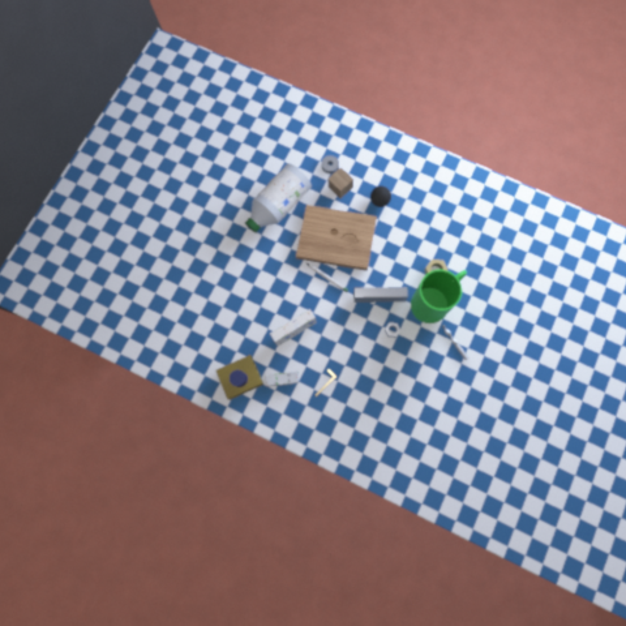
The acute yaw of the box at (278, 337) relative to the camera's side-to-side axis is 32°.
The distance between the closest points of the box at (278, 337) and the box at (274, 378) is 2 inches.
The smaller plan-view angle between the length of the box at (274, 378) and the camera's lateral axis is 6°.
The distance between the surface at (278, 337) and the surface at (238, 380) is 4 inches.
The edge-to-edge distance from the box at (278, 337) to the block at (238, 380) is 2 inches.
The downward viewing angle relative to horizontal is 77°.
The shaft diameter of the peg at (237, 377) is 1 inch.
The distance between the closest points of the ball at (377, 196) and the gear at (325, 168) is 4 inches.
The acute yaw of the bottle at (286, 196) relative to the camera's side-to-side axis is 49°.
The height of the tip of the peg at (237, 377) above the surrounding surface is 1 inch.
